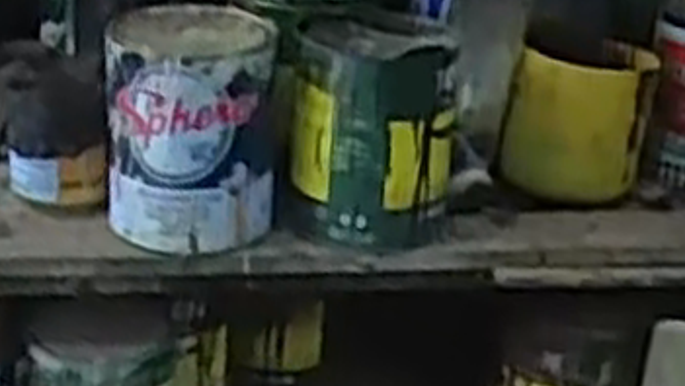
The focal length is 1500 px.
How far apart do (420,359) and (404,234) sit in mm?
436

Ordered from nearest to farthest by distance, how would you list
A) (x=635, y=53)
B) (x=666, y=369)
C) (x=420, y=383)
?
(x=666, y=369) < (x=635, y=53) < (x=420, y=383)

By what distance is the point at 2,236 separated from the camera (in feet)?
4.94

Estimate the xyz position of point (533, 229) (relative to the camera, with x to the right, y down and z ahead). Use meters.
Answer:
(0.201, 0.038, 1.571)

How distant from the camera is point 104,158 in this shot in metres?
1.56

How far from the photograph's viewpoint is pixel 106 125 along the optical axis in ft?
5.00

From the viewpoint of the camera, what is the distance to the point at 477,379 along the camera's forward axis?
1.94m

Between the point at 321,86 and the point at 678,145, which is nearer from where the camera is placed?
the point at 321,86

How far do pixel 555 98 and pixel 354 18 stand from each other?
0.823ft

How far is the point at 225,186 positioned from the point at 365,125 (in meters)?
0.15

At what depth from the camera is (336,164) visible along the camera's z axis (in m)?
1.50

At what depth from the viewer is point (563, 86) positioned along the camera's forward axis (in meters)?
1.69

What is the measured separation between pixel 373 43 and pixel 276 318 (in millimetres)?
446

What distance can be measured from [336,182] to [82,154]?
268mm

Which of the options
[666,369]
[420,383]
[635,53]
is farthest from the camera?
[420,383]

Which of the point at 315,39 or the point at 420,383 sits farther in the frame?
the point at 420,383

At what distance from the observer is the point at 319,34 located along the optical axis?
1.52m

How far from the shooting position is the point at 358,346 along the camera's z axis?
6.294ft

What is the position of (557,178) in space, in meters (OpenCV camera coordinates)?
(0.252, -0.017, 1.757)

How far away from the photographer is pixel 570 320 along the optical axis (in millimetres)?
1865

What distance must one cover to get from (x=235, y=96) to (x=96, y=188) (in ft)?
0.73

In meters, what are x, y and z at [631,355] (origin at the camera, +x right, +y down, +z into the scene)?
(0.330, 0.186, 1.697)

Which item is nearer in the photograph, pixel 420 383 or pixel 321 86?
pixel 321 86
